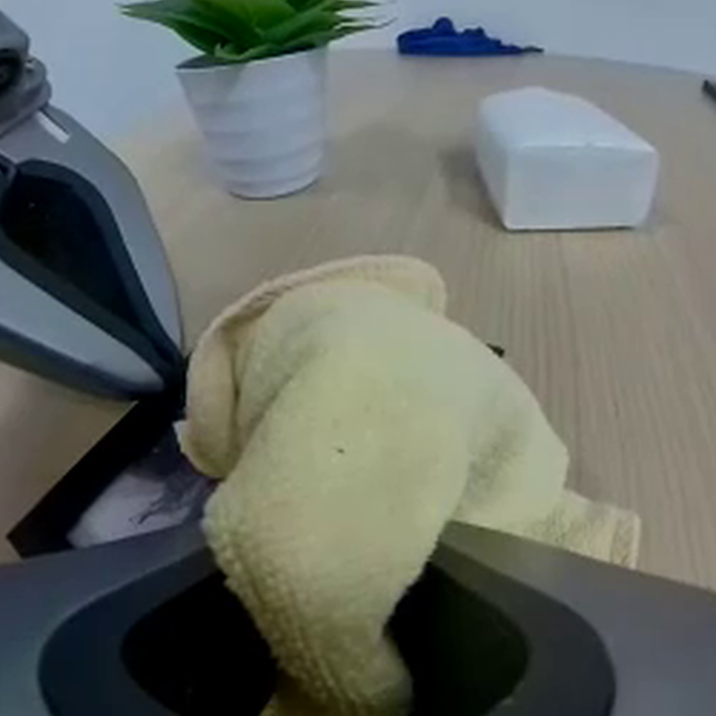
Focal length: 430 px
What does the white ribbed pot @ x=262, y=113 measure across? Give it in inches.
3.3 inches
The white ribbed pot @ x=262, y=113 or the cloth @ x=350, y=419: which one is nearer the camera?
the cloth
The white ribbed pot @ x=262, y=113 to the cloth @ x=350, y=419, how far? Give it in inches.
9.4 inches
